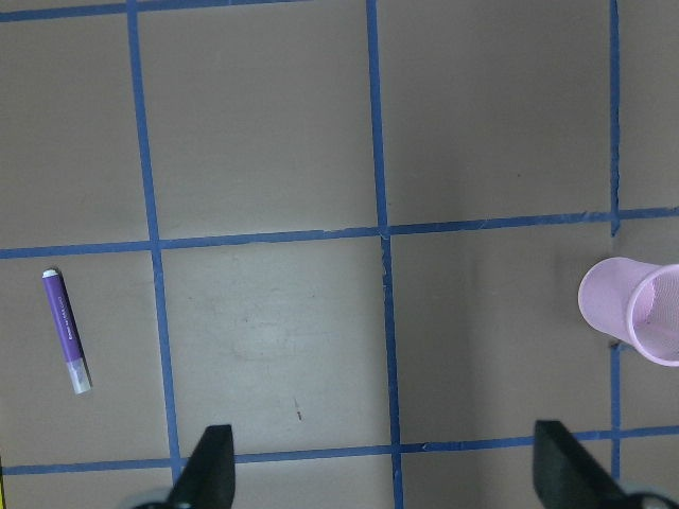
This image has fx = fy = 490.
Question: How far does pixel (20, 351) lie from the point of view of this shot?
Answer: Depth: 52.6 cm.

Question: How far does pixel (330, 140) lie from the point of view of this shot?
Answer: Depth: 50.5 cm.

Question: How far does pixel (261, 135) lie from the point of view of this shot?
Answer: Depth: 50.4 cm.

